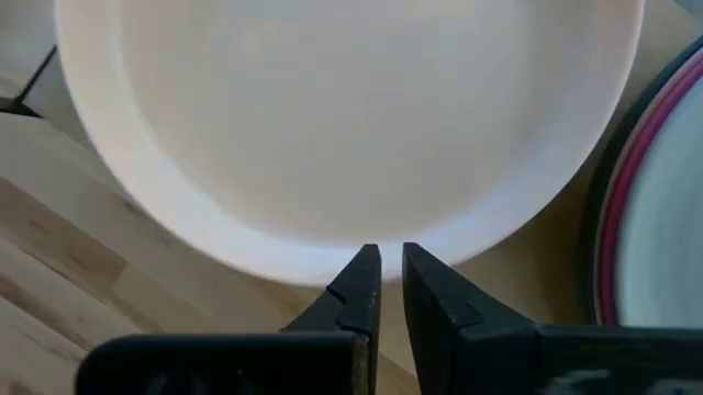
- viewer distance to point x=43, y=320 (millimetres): 305
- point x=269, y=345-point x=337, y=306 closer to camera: point x=269, y=345
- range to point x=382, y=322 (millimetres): 309
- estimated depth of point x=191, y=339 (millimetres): 35
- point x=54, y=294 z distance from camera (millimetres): 304
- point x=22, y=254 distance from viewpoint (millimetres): 301
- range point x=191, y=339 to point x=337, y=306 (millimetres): 34
